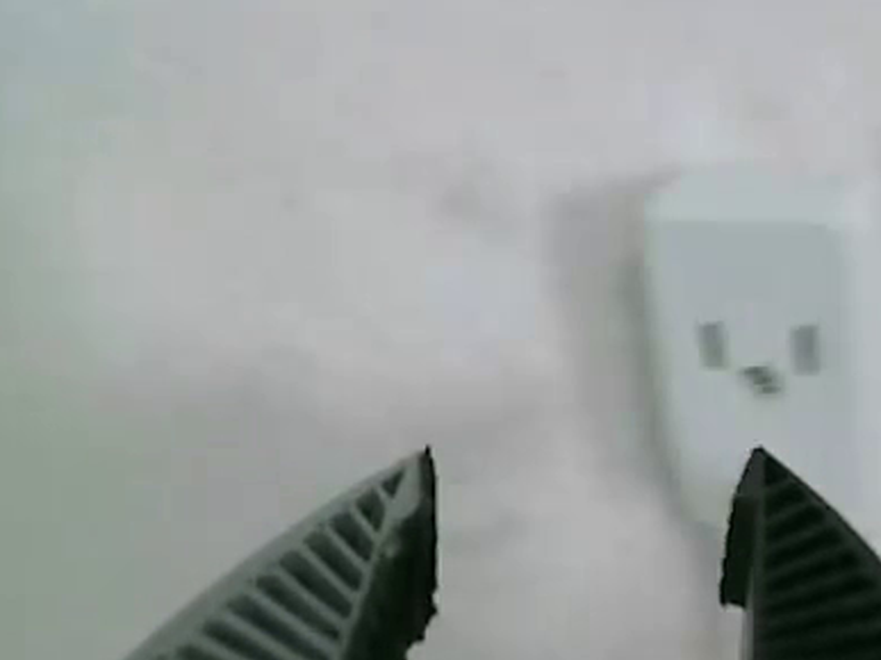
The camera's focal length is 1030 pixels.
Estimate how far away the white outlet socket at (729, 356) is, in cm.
14.4
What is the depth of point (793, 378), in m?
0.152
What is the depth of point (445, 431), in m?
0.161
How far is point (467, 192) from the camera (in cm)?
14.7
